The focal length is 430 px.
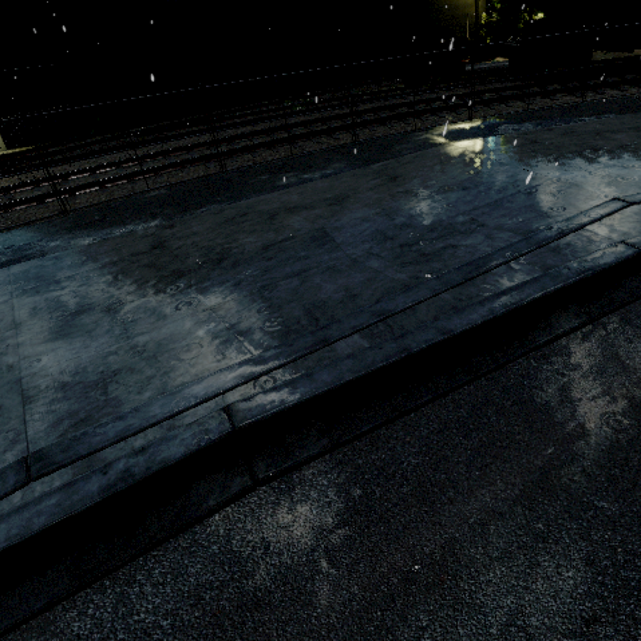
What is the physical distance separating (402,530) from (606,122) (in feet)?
37.8

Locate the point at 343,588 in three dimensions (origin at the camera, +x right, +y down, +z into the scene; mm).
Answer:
(154, 1639, 2814)

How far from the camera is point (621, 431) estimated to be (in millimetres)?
3286

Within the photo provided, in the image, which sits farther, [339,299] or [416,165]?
[416,165]

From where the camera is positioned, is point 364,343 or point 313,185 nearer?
point 364,343

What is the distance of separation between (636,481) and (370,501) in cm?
189

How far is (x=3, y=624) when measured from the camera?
300 cm

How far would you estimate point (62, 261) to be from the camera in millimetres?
7341

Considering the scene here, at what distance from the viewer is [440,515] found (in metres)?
3.05

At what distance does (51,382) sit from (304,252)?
3.35 m

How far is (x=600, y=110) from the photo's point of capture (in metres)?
11.7

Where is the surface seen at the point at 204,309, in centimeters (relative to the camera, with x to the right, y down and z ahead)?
(-139, -15, 534)

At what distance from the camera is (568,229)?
217 inches

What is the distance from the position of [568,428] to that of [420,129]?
449 inches

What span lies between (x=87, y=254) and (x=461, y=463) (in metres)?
6.79

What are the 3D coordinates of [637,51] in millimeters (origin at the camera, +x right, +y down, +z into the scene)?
(18848, -15975, 22598)

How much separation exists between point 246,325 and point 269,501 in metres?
2.03

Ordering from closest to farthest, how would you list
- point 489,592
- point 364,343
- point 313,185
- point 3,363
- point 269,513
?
point 489,592 → point 269,513 → point 364,343 → point 3,363 → point 313,185

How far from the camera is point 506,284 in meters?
4.75

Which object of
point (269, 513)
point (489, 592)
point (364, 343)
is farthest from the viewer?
point (364, 343)

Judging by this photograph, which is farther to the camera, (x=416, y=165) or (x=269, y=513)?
(x=416, y=165)

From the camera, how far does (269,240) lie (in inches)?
268

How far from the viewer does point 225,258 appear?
21.2ft
